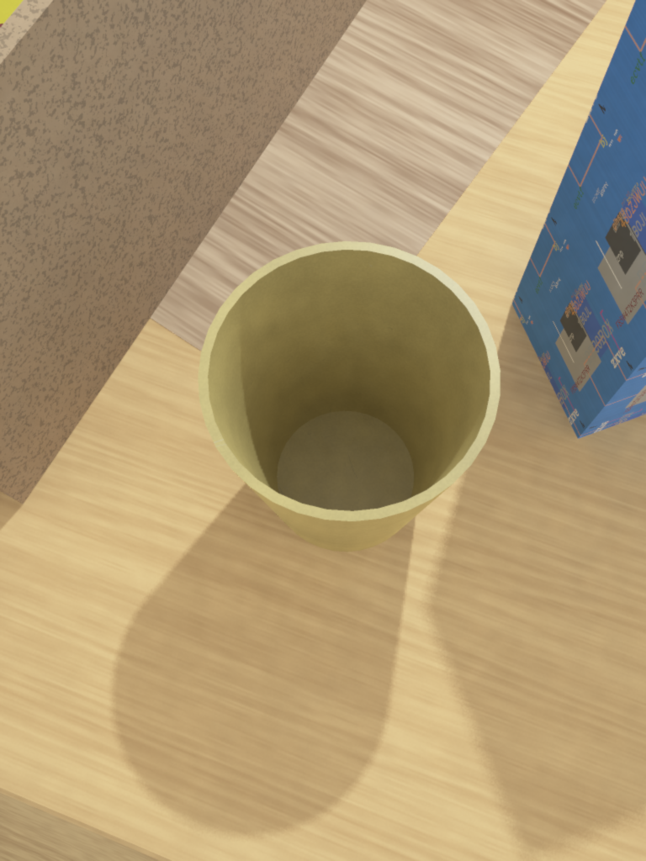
Between the spot at (219, 382) and the cup at pixel (348, 388), the lens is nearest to the spot at (219, 382).
Between the spot at (597, 129) and the spot at (86, 419), the lens is nearest to the spot at (597, 129).
Between the spot at (172, 674) and the spot at (396, 43), the lens is nearest to the spot at (172, 674).
The 3D distance between the spot at (396, 43) and the cup at pixel (348, 388) comes to 20 cm.
